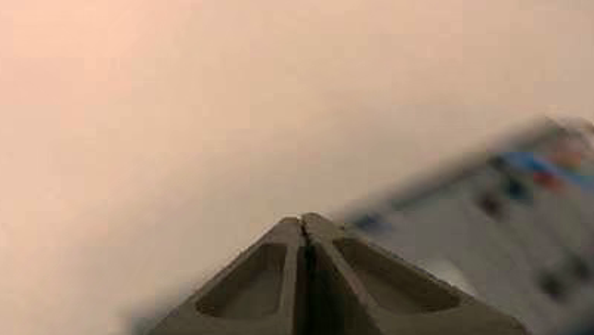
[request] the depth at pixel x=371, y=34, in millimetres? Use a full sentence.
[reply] The depth of pixel x=371, y=34 is 558 mm.
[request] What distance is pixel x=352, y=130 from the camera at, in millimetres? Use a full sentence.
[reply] The camera sees pixel x=352, y=130 at a depth of 502 mm.
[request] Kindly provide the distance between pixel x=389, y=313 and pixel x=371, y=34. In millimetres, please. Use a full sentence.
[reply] Pixel x=371, y=34 lies at a distance from pixel x=389, y=313 of about 490 mm.
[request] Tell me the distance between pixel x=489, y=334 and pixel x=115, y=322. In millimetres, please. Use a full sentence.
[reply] Between pixel x=489, y=334 and pixel x=115, y=322, the distance is 349 mm.
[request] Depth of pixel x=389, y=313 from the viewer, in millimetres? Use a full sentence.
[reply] From the viewpoint of this photo, pixel x=389, y=313 is 90 mm away.
